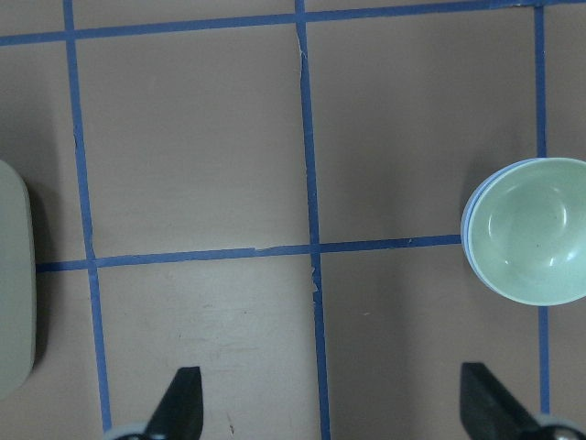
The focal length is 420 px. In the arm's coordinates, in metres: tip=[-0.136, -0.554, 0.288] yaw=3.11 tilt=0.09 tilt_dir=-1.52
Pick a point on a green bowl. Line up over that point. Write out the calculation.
Green bowl: at (524, 242)
Where the gripper would land: (311, 269)
Offset right in the image ~ 0.220 m
Offset up in the image ~ 0.025 m
Image right, in the arm's axes = (cos(yaw), sin(yaw)) = (cos(3.11), sin(3.11)) = (-1.000, 0.032)
Image up, in the arm's axes = (-sin(yaw), cos(yaw)) = (-0.032, -1.000)
Move = offset right * image right + offset up * image up = 0.220 * (-1.000, 0.032) + 0.025 * (-0.032, -1.000) = (-0.221, -0.018) m
New position = tip + move = (-0.136, -0.554) + (-0.221, -0.018) = (-0.357, -0.572) m
Length of the move = sqrt((-0.221)**2 + (-0.018)**2) = 0.222 m
Lined up already (within 0.02 m)? 0.222 >= 0.02, so no
